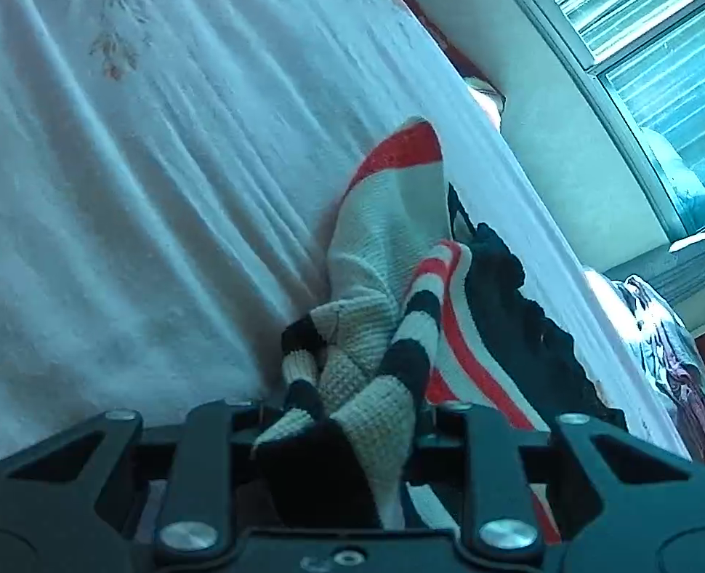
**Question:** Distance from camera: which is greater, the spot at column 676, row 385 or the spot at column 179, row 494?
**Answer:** The spot at column 676, row 385

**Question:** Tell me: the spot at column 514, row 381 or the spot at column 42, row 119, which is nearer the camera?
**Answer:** The spot at column 42, row 119

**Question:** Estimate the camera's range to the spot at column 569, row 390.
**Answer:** About 13.2 inches

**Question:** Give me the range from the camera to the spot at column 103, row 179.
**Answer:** About 5.4 inches

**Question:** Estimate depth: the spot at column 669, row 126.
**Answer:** About 70.6 inches

